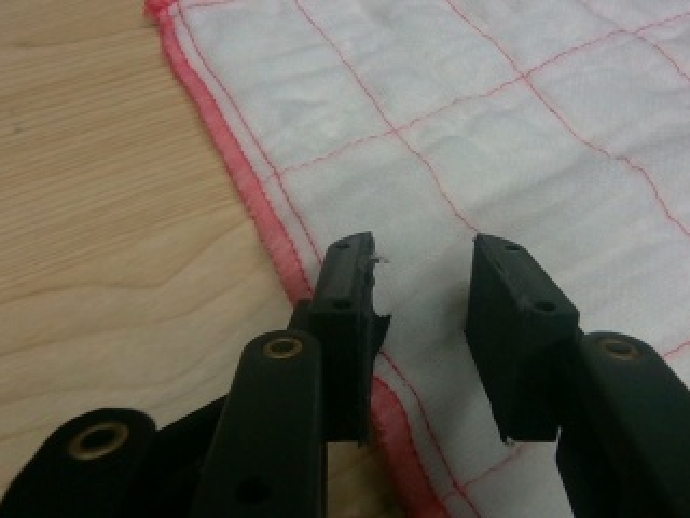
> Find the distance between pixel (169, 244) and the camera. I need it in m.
Approx. 0.126 m.
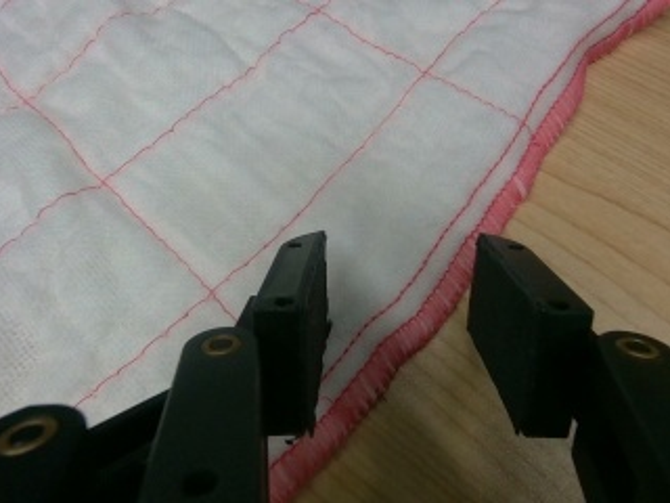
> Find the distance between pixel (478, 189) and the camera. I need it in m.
Approx. 0.123 m.
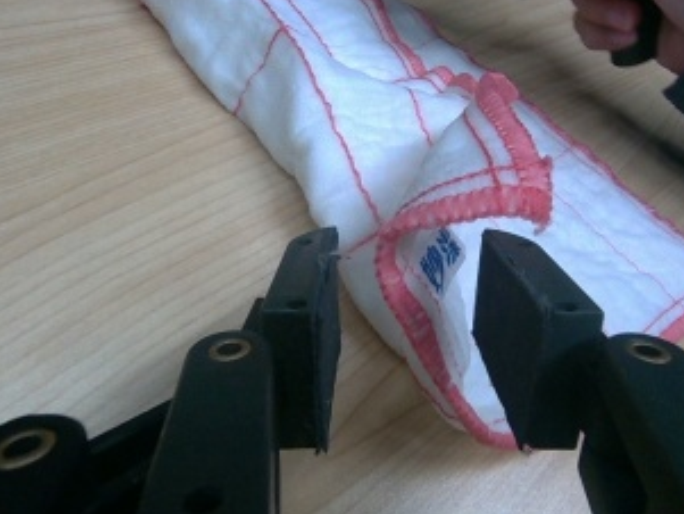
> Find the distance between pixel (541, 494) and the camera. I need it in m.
Approx. 0.146 m.
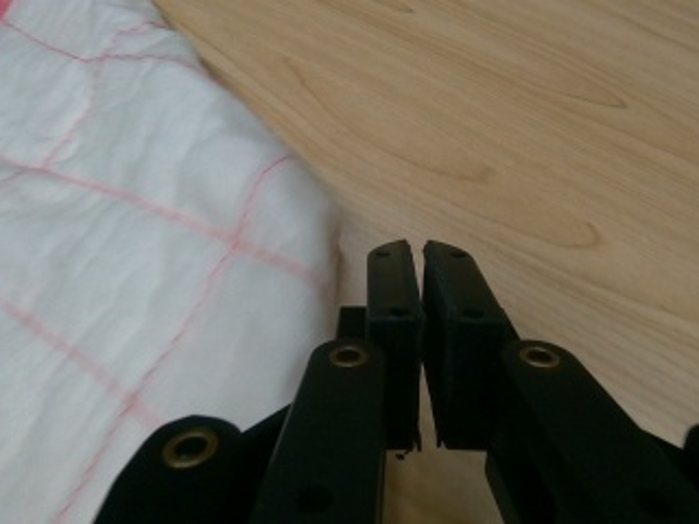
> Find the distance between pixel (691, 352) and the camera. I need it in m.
Approx. 0.133 m.
